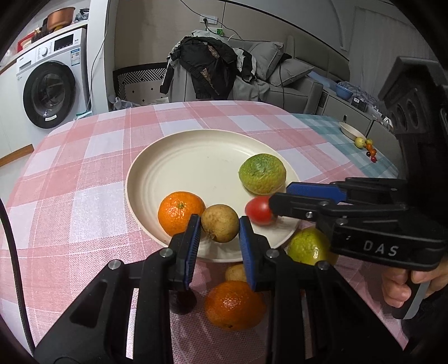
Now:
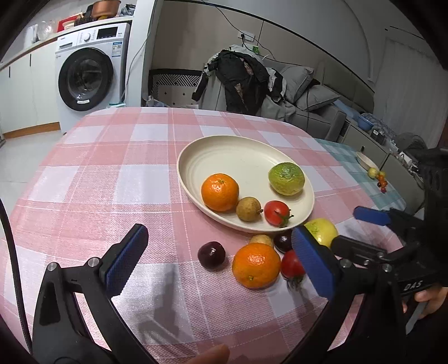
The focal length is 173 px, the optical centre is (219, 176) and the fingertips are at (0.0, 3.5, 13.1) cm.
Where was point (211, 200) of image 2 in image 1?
[170, 227]
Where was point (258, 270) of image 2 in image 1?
[236, 316]
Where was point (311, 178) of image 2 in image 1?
[295, 165]
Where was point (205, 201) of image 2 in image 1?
[164, 227]
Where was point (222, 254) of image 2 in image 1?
[192, 300]
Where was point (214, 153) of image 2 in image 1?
[175, 155]
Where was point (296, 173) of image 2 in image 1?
[271, 166]
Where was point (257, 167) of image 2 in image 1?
[227, 162]
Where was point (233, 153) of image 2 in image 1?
[197, 150]
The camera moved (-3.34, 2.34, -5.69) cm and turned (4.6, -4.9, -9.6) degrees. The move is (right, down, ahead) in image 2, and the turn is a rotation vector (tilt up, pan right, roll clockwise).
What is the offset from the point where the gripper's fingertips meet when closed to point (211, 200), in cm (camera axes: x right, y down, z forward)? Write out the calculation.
In image 1: (170, 227)
Lens distortion: too large to triangulate
Estimated depth ≈ 20.9 cm
Right of the camera = (x - centre x) · depth / focal length = (211 - 219) · 20.9 / 173 = -1.0 cm
Down from the camera = (y - centre y) · depth / focal length = (200 - 176) · 20.9 / 173 = 2.9 cm
Offset = (right, down, depth) - fingertips = (-1.0, 2.9, 20.9) - (0.0, 3.5, 13.1) = (-1.0, -0.6, 7.8) cm
Between the fingers? no
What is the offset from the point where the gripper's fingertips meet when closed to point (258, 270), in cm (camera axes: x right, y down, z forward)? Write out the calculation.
In image 1: (236, 316)
Lens distortion: too large to triangulate
Estimated depth ≈ 14.0 cm
Right of the camera ≈ 3.6 cm
Down from the camera ≈ 8.7 cm
Offset = (right, down, depth) - fingertips = (3.6, 8.7, 14.0) - (0.0, 3.5, 13.1) = (3.6, 5.2, 0.9) cm
Between the fingers? no
